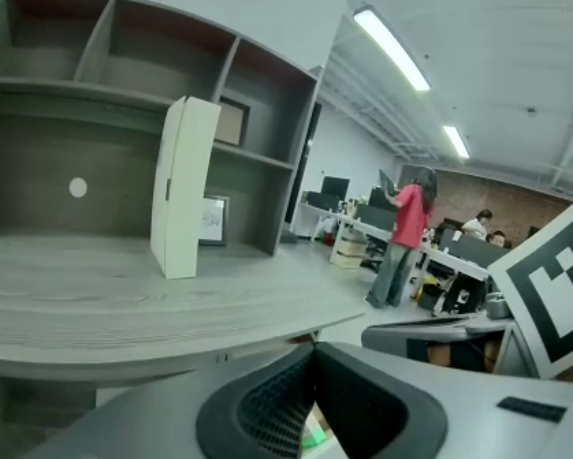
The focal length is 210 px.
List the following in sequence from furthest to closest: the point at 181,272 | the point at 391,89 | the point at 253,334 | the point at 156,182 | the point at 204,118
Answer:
the point at 391,89 → the point at 156,182 → the point at 181,272 → the point at 204,118 → the point at 253,334

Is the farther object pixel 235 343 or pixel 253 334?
pixel 253 334

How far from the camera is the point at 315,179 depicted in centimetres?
387.1

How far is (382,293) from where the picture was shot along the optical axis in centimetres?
194.0

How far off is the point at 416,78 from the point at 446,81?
0.78m

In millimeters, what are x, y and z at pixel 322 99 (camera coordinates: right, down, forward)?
(587, -2339, 3348)

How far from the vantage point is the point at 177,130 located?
0.32 m

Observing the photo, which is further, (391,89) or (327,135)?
(327,135)

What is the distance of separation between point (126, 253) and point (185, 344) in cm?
31.2

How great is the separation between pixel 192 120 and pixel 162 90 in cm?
28.2

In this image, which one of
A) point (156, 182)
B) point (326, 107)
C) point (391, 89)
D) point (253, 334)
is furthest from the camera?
point (326, 107)

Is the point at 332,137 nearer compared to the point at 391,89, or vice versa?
the point at 391,89

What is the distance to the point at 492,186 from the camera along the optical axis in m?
3.21

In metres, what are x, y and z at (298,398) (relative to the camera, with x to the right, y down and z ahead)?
(0.004, 0.081, 0.081)

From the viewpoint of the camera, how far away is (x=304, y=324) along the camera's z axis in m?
0.32

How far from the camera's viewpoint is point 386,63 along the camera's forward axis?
6.725 feet

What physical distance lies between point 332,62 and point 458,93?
1741 millimetres

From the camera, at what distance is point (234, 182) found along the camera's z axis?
2.101 feet

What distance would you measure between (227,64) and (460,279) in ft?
9.24

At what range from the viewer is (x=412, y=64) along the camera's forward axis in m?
1.49

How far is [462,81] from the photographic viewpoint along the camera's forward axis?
5.656 ft

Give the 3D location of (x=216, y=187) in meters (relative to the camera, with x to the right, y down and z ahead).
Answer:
(-0.212, -0.127, 0.616)
